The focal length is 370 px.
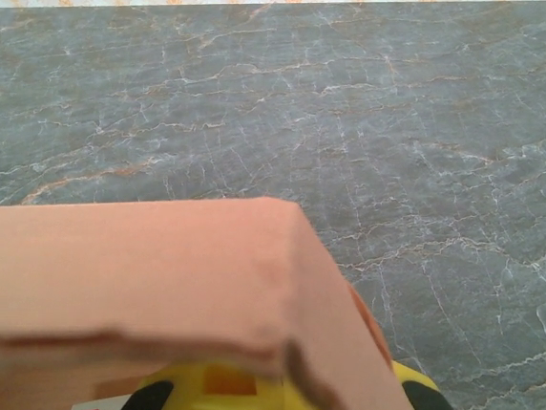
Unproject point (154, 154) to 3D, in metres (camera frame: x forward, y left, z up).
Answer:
(0.259, 0.082, 0.035)

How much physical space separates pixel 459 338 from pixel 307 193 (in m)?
0.11

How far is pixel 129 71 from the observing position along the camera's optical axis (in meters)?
0.33

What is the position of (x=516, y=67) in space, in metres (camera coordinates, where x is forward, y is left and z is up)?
(0.279, -0.189, 0.107)

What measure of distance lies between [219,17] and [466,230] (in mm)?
320

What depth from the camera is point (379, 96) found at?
27.3 cm

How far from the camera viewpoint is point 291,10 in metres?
0.38

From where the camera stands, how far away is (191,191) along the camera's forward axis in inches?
9.17

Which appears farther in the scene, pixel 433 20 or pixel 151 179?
pixel 433 20

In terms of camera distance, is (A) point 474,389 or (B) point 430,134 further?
(B) point 430,134

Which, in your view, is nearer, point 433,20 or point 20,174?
point 20,174

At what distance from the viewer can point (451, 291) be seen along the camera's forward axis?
0.17 meters

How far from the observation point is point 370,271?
0.19 metres

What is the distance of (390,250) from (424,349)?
0.166 feet

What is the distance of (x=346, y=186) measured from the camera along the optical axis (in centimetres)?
22.2

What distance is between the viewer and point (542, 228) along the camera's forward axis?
190 millimetres

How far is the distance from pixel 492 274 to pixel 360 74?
0.18 metres

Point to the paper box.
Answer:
(149, 269)
